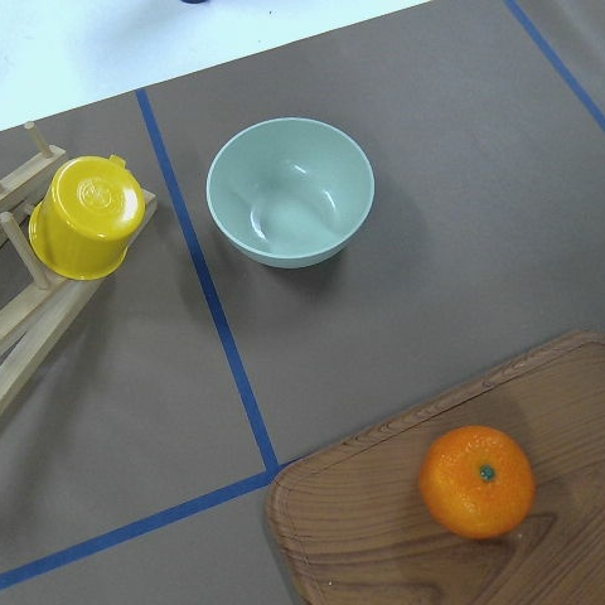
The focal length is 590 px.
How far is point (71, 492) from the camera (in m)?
0.433
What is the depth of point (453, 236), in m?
0.509
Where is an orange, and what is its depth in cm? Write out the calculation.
Position in the image: (475, 475)
Edges: (427, 507), (526, 457)
Size in the image = √((526 - 427)² + (507 - 457)²) = 111 px
Actual size ≈ 7.0 cm
Depth = focal length · actual size / size in the image = 590 · 7.0 / 111 = 37.2 cm
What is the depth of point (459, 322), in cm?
47.6
